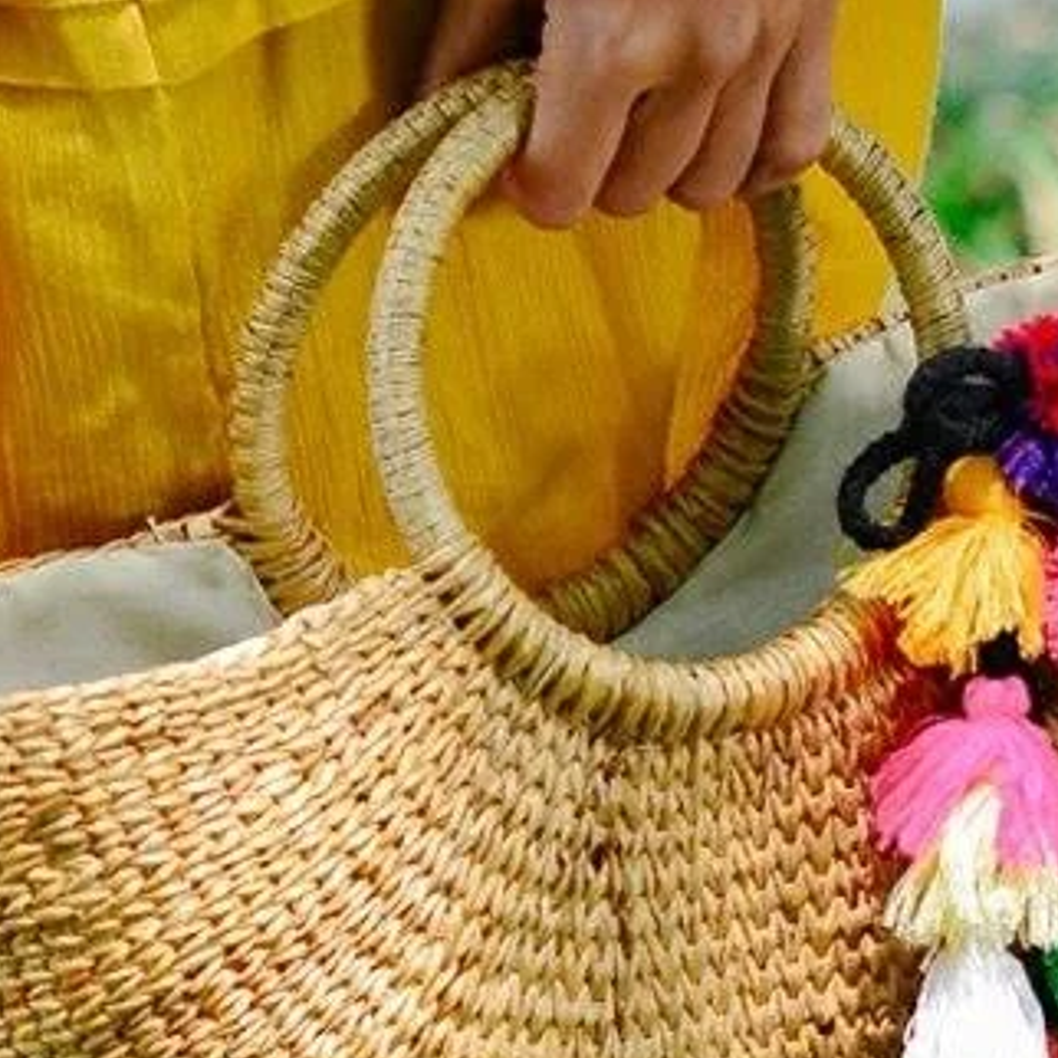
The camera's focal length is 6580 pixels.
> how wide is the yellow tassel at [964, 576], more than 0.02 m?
yes
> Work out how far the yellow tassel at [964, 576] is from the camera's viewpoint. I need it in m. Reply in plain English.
Measured from the camera, the yellow tassel at [964, 576] is 1.75 m away.
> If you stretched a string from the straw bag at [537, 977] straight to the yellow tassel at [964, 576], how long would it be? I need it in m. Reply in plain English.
From the straw bag at [537, 977] to the yellow tassel at [964, 576] it is 0.16 m.
